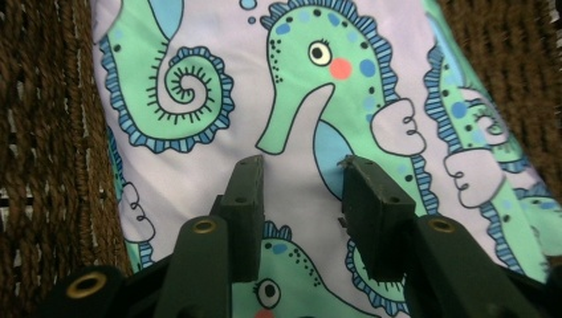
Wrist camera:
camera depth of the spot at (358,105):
15.1 centimetres
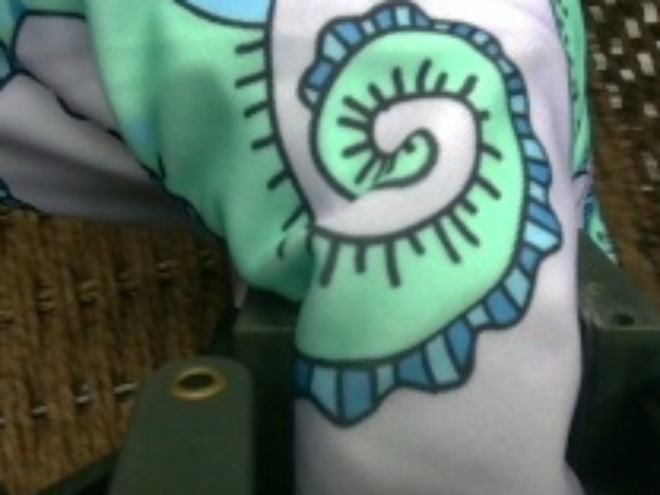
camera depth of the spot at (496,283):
7.2 centimetres
